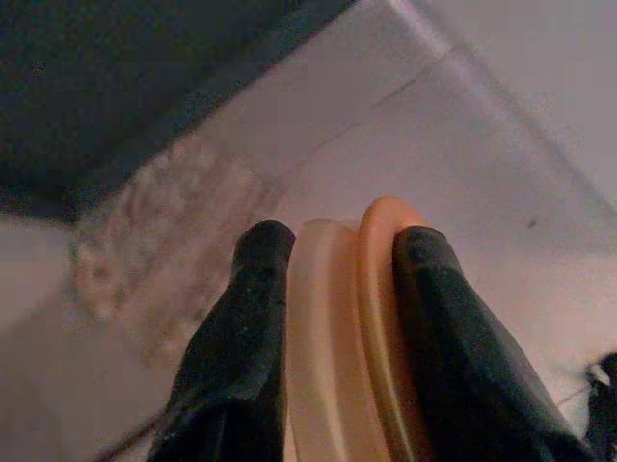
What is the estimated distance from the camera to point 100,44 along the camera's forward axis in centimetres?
54.2

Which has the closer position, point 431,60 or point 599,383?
point 599,383

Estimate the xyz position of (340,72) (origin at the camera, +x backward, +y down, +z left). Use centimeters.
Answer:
(-74.9, -30.2, -5.5)

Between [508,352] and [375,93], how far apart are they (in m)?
0.73

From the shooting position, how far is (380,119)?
723 mm

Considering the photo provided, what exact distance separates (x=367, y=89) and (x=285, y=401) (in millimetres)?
739

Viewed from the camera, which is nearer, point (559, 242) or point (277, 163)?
point (559, 242)

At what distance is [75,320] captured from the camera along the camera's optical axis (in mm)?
809

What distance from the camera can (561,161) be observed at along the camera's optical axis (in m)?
0.63

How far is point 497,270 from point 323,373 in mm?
656

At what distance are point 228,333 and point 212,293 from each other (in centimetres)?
71.4

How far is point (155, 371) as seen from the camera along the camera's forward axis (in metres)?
0.76

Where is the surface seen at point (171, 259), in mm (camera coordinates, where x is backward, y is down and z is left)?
(-771, 59, 278)

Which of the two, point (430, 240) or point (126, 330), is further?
point (126, 330)

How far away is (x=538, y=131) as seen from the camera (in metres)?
0.65

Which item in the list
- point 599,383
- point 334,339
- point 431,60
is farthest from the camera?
point 431,60

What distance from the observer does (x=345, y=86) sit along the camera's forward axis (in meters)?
0.74

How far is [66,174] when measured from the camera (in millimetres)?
752

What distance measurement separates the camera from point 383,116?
2.370 ft

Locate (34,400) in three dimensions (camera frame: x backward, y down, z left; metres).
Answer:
(-0.825, 0.366, 0.592)

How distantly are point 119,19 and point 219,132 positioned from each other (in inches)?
11.32

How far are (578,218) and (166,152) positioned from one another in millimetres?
765

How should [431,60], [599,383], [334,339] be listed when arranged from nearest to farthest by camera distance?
[334,339] < [599,383] < [431,60]
